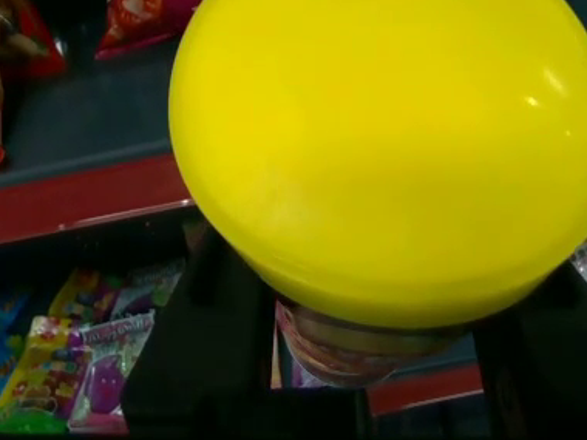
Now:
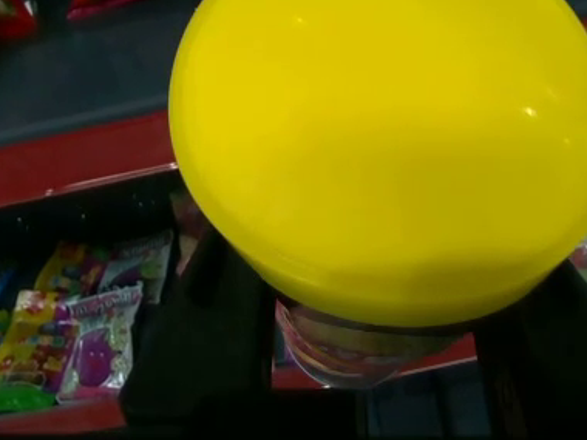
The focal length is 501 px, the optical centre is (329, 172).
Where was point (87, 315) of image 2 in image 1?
[99, 342]
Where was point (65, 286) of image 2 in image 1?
[79, 312]
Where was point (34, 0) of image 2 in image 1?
[65, 41]
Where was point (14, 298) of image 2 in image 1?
[28, 324]
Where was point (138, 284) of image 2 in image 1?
[150, 312]
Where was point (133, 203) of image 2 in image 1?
[147, 231]
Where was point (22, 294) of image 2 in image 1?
[36, 319]
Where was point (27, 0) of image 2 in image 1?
[58, 41]
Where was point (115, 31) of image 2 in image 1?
[140, 72]
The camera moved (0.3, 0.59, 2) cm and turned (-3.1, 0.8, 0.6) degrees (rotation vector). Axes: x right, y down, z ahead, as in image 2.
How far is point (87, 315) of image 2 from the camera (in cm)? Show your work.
Same point in image 1: (99, 342)
Lens distortion: small
Corrected for the turn = (99, 342) rotated by (3.1, -0.8, -0.6) degrees = (96, 316)
Parallax in x = 96 − 87 = 9 px, too small to triangulate
Estimated depth ≈ 65.9 cm
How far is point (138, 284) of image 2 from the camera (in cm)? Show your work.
Same point in image 1: (150, 312)
Lens distortion: small
Corrected for the turn = (150, 312) rotated by (3.1, -0.8, -0.6) degrees = (146, 286)
Parallax in x = 146 − 138 = 8 px, too small to triangulate
Estimated depth ≈ 67.5 cm
